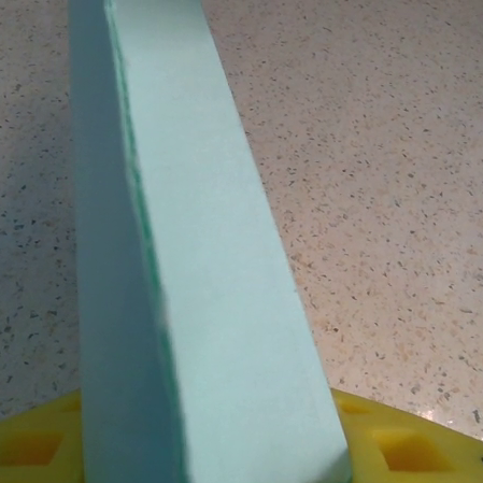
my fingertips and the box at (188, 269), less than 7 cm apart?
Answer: Yes
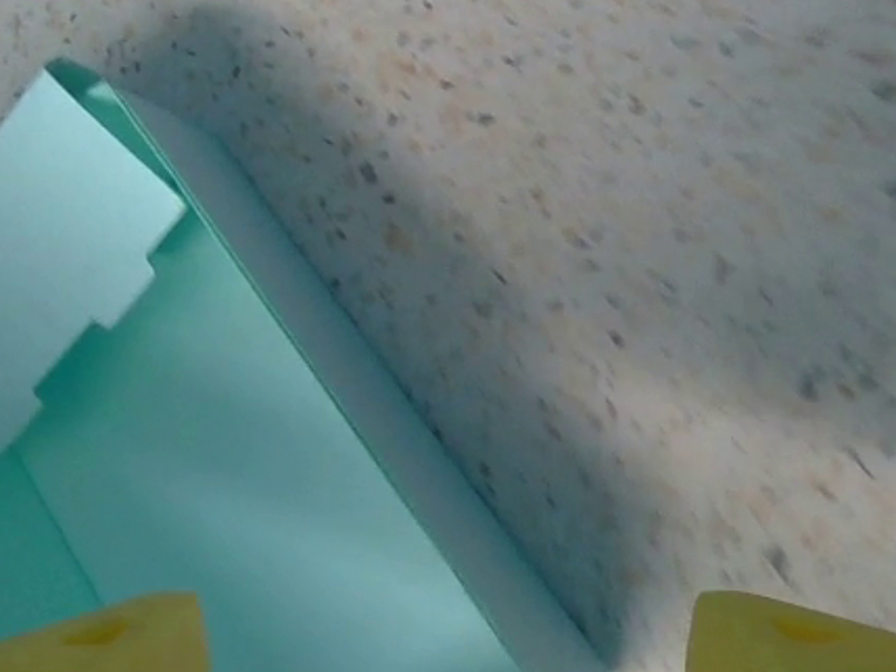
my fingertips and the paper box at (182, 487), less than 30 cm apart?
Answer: Yes
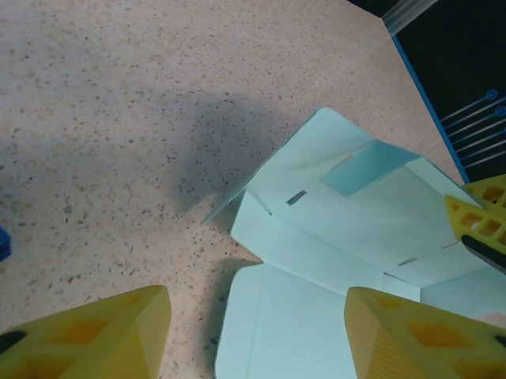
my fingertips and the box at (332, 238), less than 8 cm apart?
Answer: No
